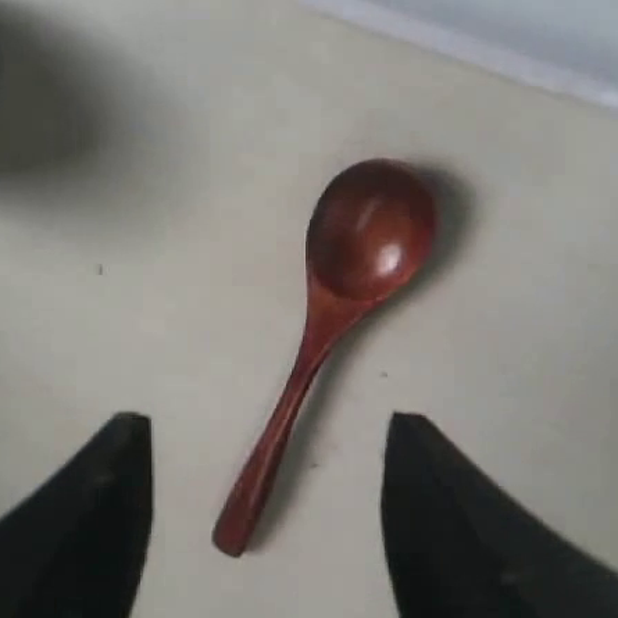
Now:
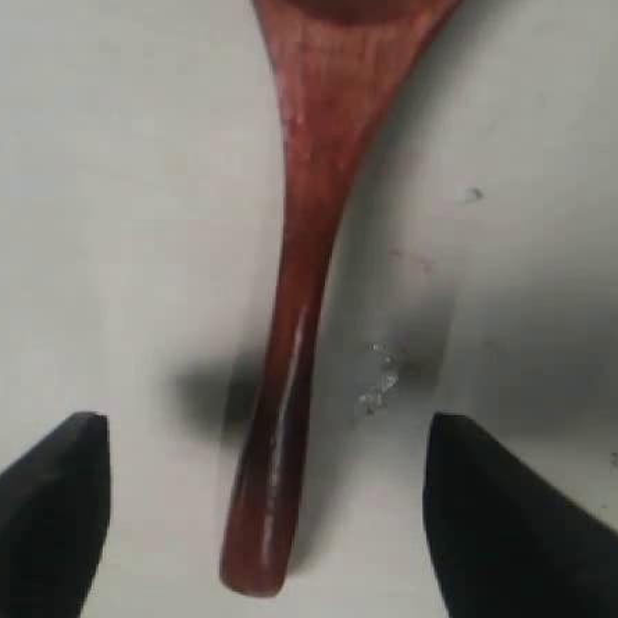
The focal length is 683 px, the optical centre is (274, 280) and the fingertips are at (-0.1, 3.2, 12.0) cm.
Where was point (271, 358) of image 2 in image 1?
[272, 419]
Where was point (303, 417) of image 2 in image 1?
[280, 455]
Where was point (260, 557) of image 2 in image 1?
[239, 524]
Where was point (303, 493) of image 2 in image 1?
[269, 502]
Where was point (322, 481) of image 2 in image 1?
[281, 497]
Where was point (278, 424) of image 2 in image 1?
[268, 452]
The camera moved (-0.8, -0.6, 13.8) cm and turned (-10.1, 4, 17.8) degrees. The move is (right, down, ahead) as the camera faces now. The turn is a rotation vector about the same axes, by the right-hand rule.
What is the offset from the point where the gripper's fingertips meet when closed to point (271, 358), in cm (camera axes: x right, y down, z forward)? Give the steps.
In image 1: (272, 419)
Lens distortion: small
Corrected for the turn = (272, 419) rotated by (10.1, -4, -17.8) degrees = (249, 300)
Parallax in y = 300 - 358 = -58 px
Pixels from centre = 300 - 280 = 20 px
Depth = (focal length * move down - pixels from centre * move ahead) / parallax = (683 * (-0.6) - 20 * 13.8) / (-58) = (-409.8 - 276) / (-58) = -685.8 / (-58) = 11.8 cm
Right of the camera = (x - centre x) * depth / focal length = (271 - 274) * 11.8 / 683 = -0.1 cm
Down from the camera = (y - centre y) * depth / focal length = (358 - 280) * 11.8 / 683 = 1.3 cm
Offset = (right, down, depth) - fingertips = (-0.1, 1.3, 11.8) - (-0.1, 3.2, 12.0) = (0.0, -1.9, -0.2) cm
Is that point where the fingertips would close? maybe
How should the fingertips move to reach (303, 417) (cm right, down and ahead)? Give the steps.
In image 1: (280, 455)
Lens distortion: small
Corrected for the turn = (280, 455) rotated by (10.1, -4, -17.8) degrees = (267, 330)
Parallax in y = 330 - 417 = -87 px
Pixels from centre = 330 - 280 = 50 px
Depth = (focal length * move down - pixels from centre * move ahead) / parallax = (683 * (-0.6) - 50 * 13.8) / (-87) = (-409.8 - 690) / (-87) = -1099.8 / (-87) = 12.6 cm
Right of the camera = (x - centre x) * depth / focal length = (303 - 274) * 12.6 / 683 = 0.5 cm
Down from the camera = (y - centre y) * depth / focal length = (417 - 280) * 12.6 / 683 = 2.5 cm
Offset = (right, down, depth) - fingertips = (0.5, 2.5, 12.6) - (-0.1, 3.2, 12.0) = (0.6, -0.7, 0.6) cm
Is that point where the fingertips would close? maybe
